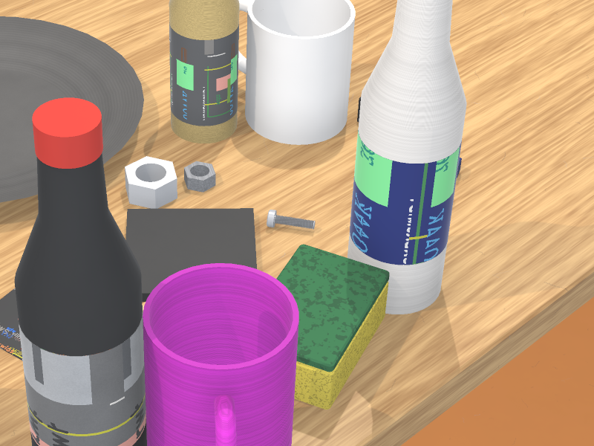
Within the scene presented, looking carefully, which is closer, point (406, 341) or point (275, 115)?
point (406, 341)

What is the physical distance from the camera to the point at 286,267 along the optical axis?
85.5 cm

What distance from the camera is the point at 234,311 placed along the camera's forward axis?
752 mm

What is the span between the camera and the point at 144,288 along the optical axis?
0.880m

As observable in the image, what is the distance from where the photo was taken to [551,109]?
41.79 inches

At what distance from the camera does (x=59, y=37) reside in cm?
107.8

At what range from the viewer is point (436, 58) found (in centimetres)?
78.3

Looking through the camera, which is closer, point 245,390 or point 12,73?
point 245,390

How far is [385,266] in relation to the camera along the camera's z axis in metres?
0.859

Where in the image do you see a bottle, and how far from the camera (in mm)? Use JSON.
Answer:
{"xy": [79, 294], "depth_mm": 661}

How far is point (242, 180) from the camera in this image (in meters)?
0.979

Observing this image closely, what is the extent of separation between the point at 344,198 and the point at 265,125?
87 mm

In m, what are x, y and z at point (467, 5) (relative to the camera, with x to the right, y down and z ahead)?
(0.139, -0.177, 1.173)

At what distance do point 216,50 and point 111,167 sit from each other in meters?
0.108

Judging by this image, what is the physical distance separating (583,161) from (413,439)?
94.4 cm

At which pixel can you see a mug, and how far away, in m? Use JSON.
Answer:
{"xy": [298, 68], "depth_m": 0.973}

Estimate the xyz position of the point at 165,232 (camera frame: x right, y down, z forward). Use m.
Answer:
(-0.084, 0.006, 0.922)

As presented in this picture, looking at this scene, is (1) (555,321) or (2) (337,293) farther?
(1) (555,321)

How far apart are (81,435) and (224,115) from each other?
34.4cm
